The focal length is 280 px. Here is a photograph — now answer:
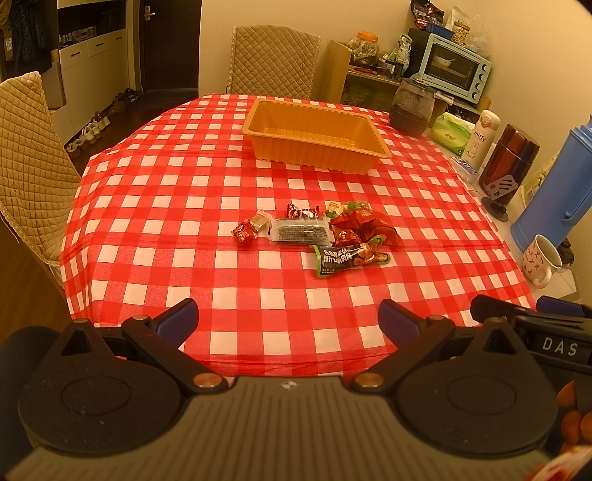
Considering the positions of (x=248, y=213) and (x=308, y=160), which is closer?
(x=248, y=213)

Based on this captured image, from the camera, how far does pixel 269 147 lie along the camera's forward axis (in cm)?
47.9

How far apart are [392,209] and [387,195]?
3.8 cm

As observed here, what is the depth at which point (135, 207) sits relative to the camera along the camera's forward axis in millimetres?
385

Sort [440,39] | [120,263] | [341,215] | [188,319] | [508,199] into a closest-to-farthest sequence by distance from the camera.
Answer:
[188,319] < [120,263] < [341,215] < [508,199] < [440,39]

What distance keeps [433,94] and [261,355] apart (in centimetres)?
79.2

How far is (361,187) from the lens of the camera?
499 millimetres

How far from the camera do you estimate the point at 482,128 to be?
0.575 meters

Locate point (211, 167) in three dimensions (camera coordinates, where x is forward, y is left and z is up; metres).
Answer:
(0.477, 0.139, 0.120)

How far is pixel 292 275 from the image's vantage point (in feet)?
1.114

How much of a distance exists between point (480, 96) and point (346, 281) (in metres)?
1.586

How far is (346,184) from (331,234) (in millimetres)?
155

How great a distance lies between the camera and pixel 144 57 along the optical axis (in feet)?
7.960

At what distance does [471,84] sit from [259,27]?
46.99 inches

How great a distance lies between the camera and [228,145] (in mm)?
535

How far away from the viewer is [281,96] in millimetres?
1294

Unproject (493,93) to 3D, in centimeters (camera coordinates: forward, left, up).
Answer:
(108.9, -116.5, 79.4)

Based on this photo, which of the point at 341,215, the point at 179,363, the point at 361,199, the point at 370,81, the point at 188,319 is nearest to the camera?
the point at 179,363

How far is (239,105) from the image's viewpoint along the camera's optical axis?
707 mm

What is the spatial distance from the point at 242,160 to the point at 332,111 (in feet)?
0.842

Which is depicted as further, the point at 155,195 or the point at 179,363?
the point at 155,195

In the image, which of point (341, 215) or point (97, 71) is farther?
point (97, 71)

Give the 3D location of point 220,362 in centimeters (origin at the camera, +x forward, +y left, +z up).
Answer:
(25.1, 6.8, -13.0)
